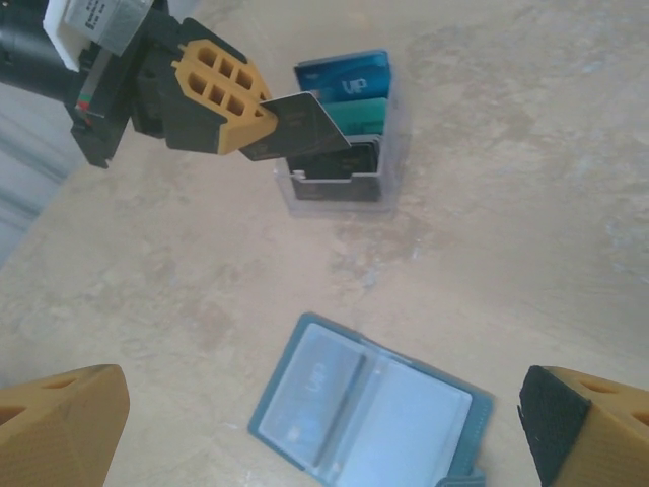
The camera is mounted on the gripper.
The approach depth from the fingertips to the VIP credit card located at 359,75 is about thirty-one centimetres.
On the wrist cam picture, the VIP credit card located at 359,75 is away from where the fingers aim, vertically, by four centimetres up.
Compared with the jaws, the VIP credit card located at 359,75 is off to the right.
